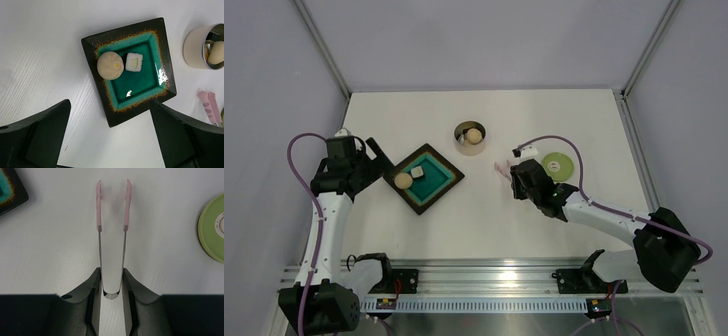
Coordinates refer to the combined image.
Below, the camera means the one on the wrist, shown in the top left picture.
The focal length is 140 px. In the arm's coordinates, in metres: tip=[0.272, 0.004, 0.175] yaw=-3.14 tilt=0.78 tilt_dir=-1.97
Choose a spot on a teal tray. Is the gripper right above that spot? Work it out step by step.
Teal tray: pixel (164, 52)
Where the gripper would land: (84, 82)
Offset right in the picture ≈ 0.196 m
Offset up in the picture ≈ 0.071 m
Picture right, in the arm's axes = (cos(yaw), sin(yaw)) = (cos(-3.14), sin(-3.14)) = (-1.000, -0.002)
Picture up, in the arm's axes = (-sin(yaw), cos(yaw)) = (0.002, -1.000)
Move = offset right × picture right + offset up × picture up = 0.196 × (-1.000, -0.002) + 0.071 × (0.002, -1.000) = (-0.196, -0.071) m
Target = tip + move = (0.272, 0.004) + (-0.196, -0.071) = (0.076, -0.067) m
Length of the move = √((-0.196)² + (-0.071)²) = 0.208 m
Lined up (within 0.02 m)? 0.208 ≥ 0.02, so no
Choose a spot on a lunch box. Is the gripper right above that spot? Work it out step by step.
Lunch box: pixel (195, 45)
Where the gripper would land: (84, 82)
Offset right in the picture ≈ 0.272 m
Offset up in the picture ≈ 0.091 m
Picture right, in the arm's axes = (cos(yaw), sin(yaw)) = (cos(-3.14), sin(-3.14)) = (-1.000, -0.002)
Picture up, in the arm's axes = (-sin(yaw), cos(yaw)) = (0.002, -1.000)
Move = offset right × picture right + offset up × picture up = 0.272 × (-1.000, -0.002) + 0.091 × (0.002, -1.000) = (-0.272, -0.092) m
Target = tip + move = (0.272, 0.004) + (-0.272, -0.092) = (0.000, -0.088) m
Length of the move = √((-0.272)² + (-0.092)²) = 0.287 m
Lined up (within 0.02 m)? 0.287 ≥ 0.02, so no
